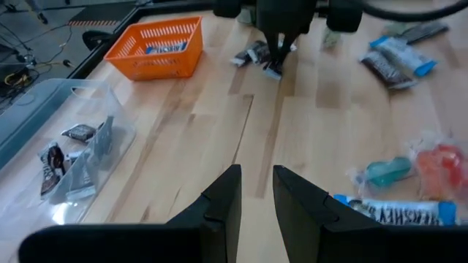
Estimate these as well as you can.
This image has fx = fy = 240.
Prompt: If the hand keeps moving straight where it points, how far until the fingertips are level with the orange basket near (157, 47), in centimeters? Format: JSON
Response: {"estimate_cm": 40.1}

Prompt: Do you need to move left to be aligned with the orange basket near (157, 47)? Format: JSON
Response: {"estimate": true}

